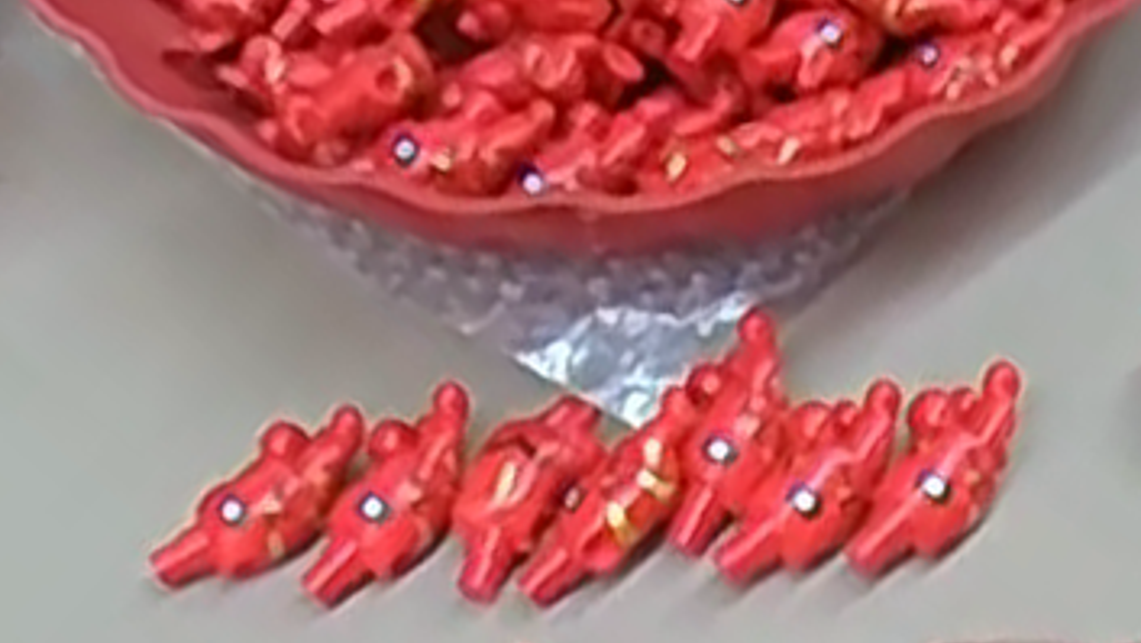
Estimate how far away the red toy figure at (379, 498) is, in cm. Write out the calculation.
Endpoints: (448, 383), (335, 607)
Actual span ≈ 4.4 cm
Span in the image = √((448 - 335)² + (607 - 383)²) = 251 px
Focal length ≈ 2130 px
Distance = focal length · actual span / span in the image = 2130 · 4.4 / 251 = 37.3 cm
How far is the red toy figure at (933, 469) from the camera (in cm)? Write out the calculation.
Endpoints: (996, 360), (903, 565)
Actual span ≈ 3.9 cm
Span in the image = √((996 - 903)² + (565 - 360)²) = 225 px
Distance = focal length · actual span / span in the image = 2130 · 3.9 / 225 = 36.9 cm
